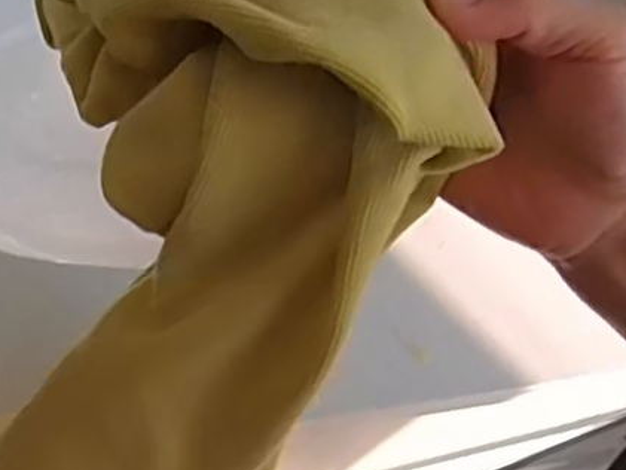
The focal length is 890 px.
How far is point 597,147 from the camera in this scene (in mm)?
301

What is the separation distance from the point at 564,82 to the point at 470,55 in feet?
0.096

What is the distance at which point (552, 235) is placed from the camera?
1.050 feet

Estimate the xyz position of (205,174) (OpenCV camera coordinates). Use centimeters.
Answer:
(-3.4, -1.9, 27.5)

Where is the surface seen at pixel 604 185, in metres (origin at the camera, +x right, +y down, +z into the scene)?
(0.090, -0.016, 0.305)

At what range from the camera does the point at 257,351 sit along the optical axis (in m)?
0.307

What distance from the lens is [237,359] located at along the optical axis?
0.309m

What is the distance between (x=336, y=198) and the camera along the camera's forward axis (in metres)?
0.281

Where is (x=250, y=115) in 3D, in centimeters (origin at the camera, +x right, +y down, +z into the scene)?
(-2.0, -3.7, 27.2)

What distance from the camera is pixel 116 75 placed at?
0.969ft

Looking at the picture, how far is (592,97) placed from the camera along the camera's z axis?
11.58 inches

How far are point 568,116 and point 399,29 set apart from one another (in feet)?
0.233

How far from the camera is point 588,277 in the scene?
0.326 meters

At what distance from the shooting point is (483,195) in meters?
0.324
